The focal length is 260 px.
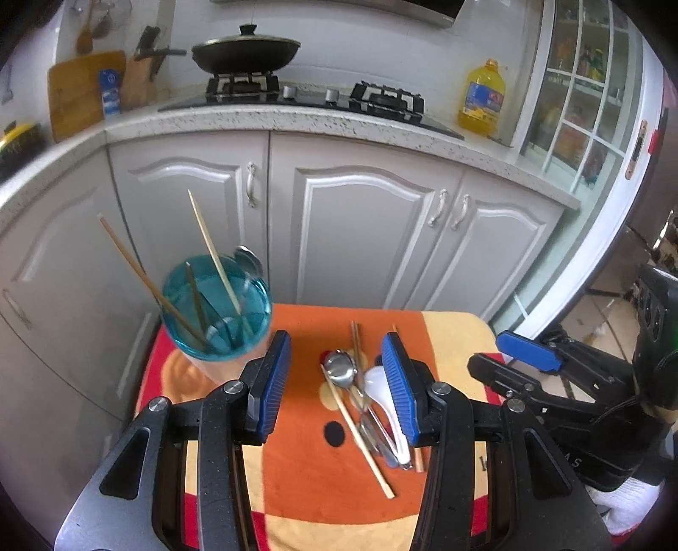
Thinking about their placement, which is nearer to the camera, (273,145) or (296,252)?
(273,145)

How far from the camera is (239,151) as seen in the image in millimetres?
483

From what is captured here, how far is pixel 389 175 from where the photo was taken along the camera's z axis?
1.777 ft

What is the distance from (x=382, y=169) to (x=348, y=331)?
353mm

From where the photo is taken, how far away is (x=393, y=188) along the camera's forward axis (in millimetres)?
566

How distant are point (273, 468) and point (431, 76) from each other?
1253 millimetres

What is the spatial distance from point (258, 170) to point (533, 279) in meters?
1.010

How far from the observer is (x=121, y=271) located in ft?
1.926

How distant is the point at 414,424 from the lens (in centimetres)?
6.9

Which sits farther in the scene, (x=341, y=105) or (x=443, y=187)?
(x=443, y=187)

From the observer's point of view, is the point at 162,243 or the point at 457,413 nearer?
the point at 457,413

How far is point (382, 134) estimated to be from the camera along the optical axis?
0.452 m

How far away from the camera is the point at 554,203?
22.34 inches

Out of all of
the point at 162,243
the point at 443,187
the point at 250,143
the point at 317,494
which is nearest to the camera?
the point at 317,494

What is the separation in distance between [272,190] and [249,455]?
0.517m

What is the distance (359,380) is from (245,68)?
77.5cm

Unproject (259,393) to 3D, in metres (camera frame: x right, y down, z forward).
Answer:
(-0.025, 0.038, 0.078)

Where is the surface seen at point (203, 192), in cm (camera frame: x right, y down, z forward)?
(-31.6, -20.3, 54.4)

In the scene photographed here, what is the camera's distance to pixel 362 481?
0.242 metres

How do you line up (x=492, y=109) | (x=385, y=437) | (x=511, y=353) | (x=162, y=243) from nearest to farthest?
(x=511, y=353), (x=385, y=437), (x=162, y=243), (x=492, y=109)

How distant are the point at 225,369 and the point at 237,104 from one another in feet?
1.758

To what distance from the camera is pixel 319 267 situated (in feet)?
2.393

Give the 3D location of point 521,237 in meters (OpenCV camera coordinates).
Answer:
(0.588, -0.127, 0.668)
